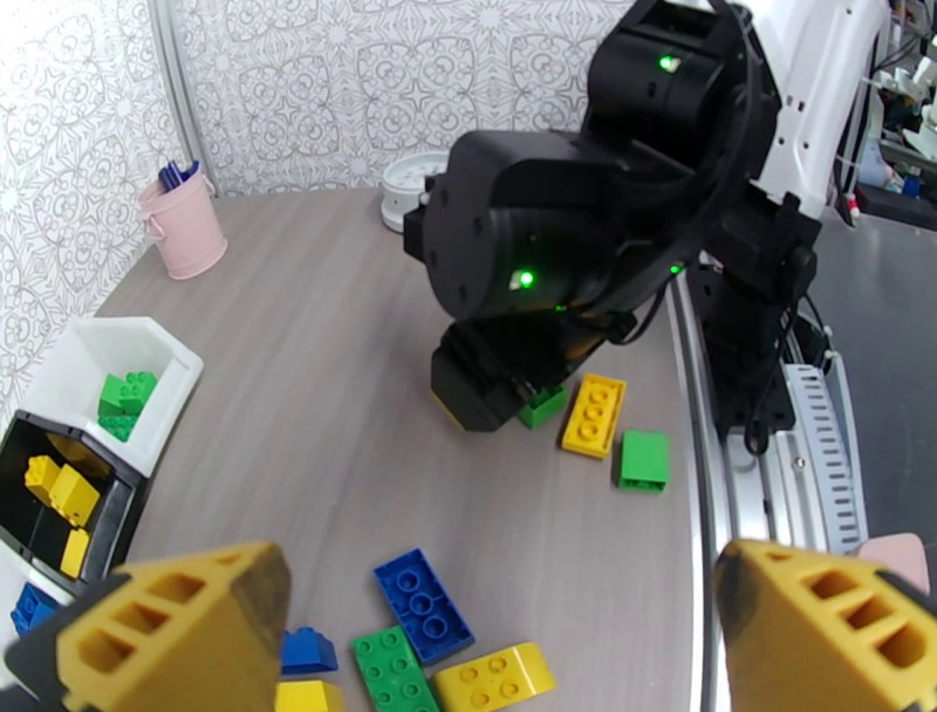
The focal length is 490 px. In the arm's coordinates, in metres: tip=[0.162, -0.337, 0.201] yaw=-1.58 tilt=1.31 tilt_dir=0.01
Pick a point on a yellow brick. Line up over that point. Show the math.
Yellow brick: at (496, 680)
Spot straight below the gripper: (517, 677)
Gap right in the image ~ -0.011 m
Gap up in the image ~ -0.002 m
Image right, in the arm's axes = (cos(yaw), sin(yaw)) = (cos(-1.58), sin(-1.58)) = (-0.009, -1.000)
Image up, in the arm's axes = (-sin(yaw), cos(yaw)) = (1.000, -0.009)
Move = gap right * image right + gap up * image up = -0.011 * (-0.009, -1.000) + (-0.002) * (1.000, -0.009) = (-0.002, 0.011) m
New position = tip + move = (0.162, -0.337) + (-0.002, 0.011) = (0.160, -0.326) m
Length of the move = sqrt((-0.002)**2 + 0.011**2) = 0.011 m
Lined up before the move (within 0.02 m)? 0.011 < 0.02, so yes
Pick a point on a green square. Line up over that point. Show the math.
Green square: at (645, 451)
Spot straight below the gripper: (517, 677)
Gap right in the image ~ 0.091 m
Gap up in the image ~ 0.143 m
Image right, in the arm's axes = (cos(yaw), sin(yaw)) = (cos(-1.58), sin(-1.58)) = (-0.009, -1.000)
Image up, in the arm's axes = (-sin(yaw), cos(yaw)) = (1.000, -0.009)
Move = gap right * image right + gap up * image up = 0.091 * (-0.009, -1.000) + 0.143 * (1.000, -0.009) = (0.142, -0.092) m
New position = tip + move = (0.162, -0.337) + (0.142, -0.092) = (0.304, -0.429) m
Length of the move = sqrt(0.142**2 + (-0.092)**2) = 0.169 m
Lined up before the move (within 0.02 m)? 0.169 >= 0.02, so no
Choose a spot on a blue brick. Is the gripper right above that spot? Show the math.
Blue brick: at (307, 654)
Spot straight below the gripper: (517, 677)
Gap right in the image ~ -0.112 m
Gap up in the image ~ 0.003 m
Image right, in the arm's axes = (cos(yaw), sin(yaw)) = (cos(-1.58), sin(-1.58)) = (-0.009, -1.000)
Image up, in the arm's axes = (-sin(yaw), cos(yaw)) = (1.000, -0.009)
Move = gap right * image right + gap up * image up = -0.112 * (-0.009, -1.000) + 0.003 * (1.000, -0.009) = (0.004, 0.112) m
New position = tip + move = (0.162, -0.337) + (0.004, 0.112) = (0.166, -0.225) m
Length of the move = sqrt(0.004**2 + 0.112**2) = 0.112 m
Lined up (within 0.02 m)? 0.112 >= 0.02, so no
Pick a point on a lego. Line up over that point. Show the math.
Lego: at (433, 627)
Spot straight below the gripper: (517, 677)
Gap right in the image ~ -0.045 m
Gap up in the image ~ 0.031 m
Image right, in the arm's axes = (cos(yaw), sin(yaw)) = (cos(-1.58), sin(-1.58)) = (-0.009, -1.000)
Image up, in the arm's axes = (-sin(yaw), cos(yaw)) = (1.000, -0.009)
Move = gap right * image right + gap up * image up = -0.045 * (-0.009, -1.000) + 0.031 * (1.000, -0.009) = (0.031, 0.045) m
New position = tip + move = (0.162, -0.337) + (0.031, 0.045) = (0.193, -0.292) m
Length of the move = sqrt(0.031**2 + 0.045**2) = 0.055 m
Lined up before the move (within 0.02 m)? 0.055 >= 0.02, so no
